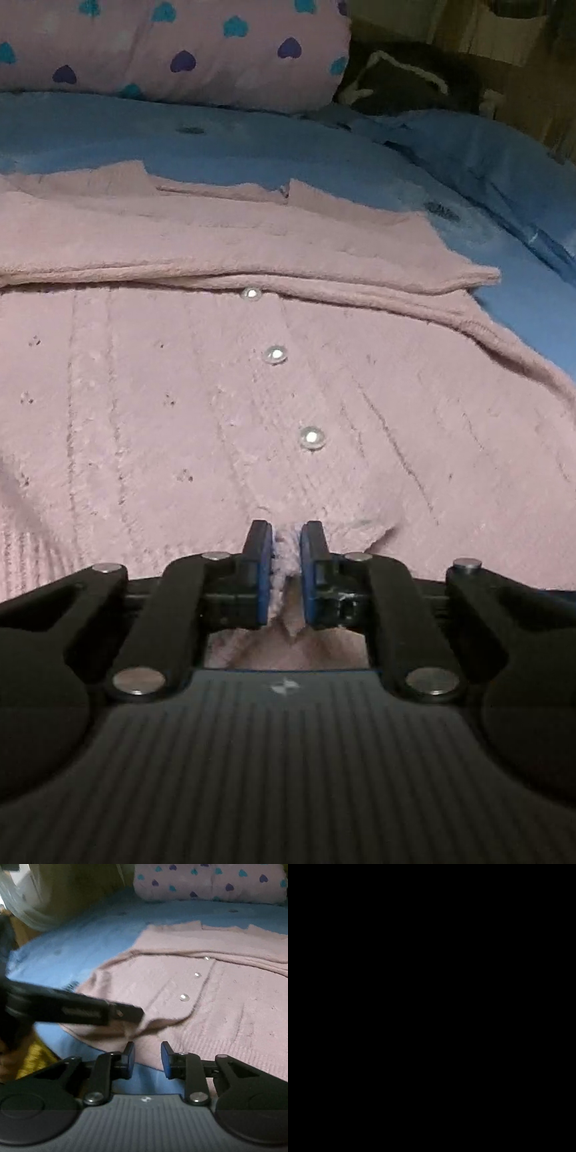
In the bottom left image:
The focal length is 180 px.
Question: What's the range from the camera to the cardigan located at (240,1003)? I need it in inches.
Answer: The cardigan located at (240,1003) sits about 8.8 in away.

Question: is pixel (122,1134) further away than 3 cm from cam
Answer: Yes

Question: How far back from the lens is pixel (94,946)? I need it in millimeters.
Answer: 590 mm, roughly.

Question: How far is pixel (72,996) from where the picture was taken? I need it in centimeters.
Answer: Approximately 12.6 cm.

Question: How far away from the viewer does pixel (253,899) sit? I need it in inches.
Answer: About 24.4 in.

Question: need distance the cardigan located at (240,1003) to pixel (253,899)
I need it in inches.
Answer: Straight line: 29.8 in.

